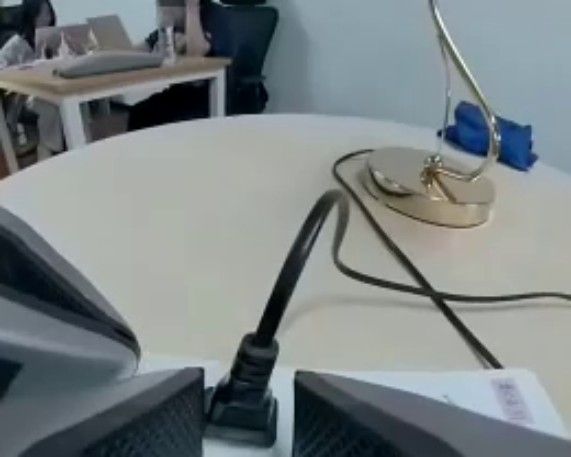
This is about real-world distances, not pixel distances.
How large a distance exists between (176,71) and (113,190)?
95.5cm

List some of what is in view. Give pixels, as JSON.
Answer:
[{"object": "black cord", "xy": [293, 258]}]

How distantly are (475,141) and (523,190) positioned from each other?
0.119 metres

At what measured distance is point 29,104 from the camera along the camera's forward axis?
5.512 ft

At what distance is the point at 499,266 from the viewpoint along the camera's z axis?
0.869 ft

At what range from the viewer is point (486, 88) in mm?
1322

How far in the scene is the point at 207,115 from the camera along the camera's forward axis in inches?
56.72

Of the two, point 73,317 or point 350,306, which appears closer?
point 73,317

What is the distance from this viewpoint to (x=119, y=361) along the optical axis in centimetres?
10.5

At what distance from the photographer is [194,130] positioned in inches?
18.64

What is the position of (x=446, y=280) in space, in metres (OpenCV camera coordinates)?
(0.126, 0.040, 0.246)

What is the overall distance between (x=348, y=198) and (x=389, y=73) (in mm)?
1478

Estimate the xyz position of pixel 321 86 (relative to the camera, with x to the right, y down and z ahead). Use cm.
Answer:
(20.8, -78.0, 174.4)

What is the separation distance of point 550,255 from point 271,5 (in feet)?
6.271

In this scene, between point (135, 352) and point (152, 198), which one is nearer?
point (135, 352)

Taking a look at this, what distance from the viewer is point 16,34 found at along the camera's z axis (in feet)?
4.593

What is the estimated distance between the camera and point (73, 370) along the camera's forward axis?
9.0 cm

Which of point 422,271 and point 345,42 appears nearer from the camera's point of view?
point 422,271
